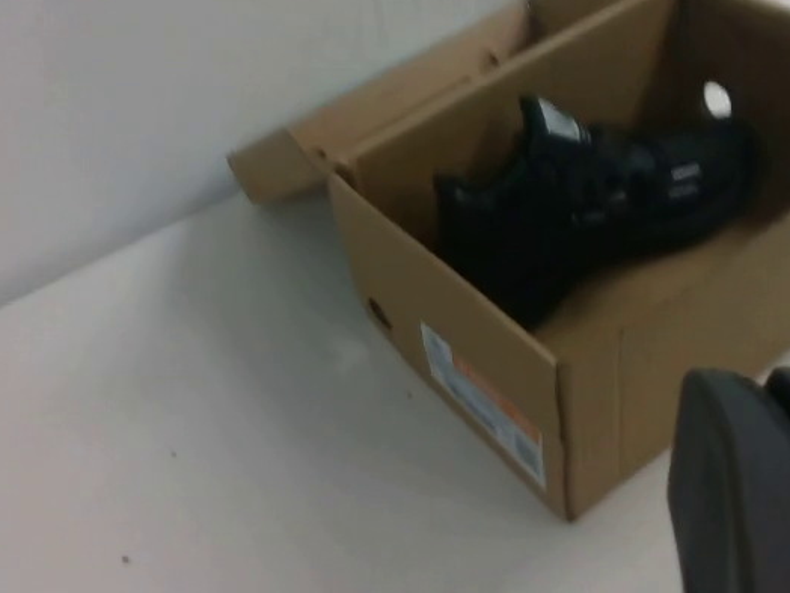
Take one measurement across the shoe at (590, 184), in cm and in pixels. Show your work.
Physical size ≈ 12.5 cm
Edge pixels: (547, 101), (628, 257)
Size in the image = √((628 − 547)² + (257 − 101)²) = 176 px
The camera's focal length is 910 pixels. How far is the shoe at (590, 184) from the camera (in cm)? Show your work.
Distance = focal length × physical size / size in the image = 910 × 12.5 / 176 = 64.6 cm
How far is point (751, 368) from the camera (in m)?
0.553
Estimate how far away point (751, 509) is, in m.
0.077
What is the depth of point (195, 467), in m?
0.578
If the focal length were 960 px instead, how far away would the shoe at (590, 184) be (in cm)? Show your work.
Distance = focal length × physical size / size in the image = 960 × 12.5 / 176 = 68.2 cm
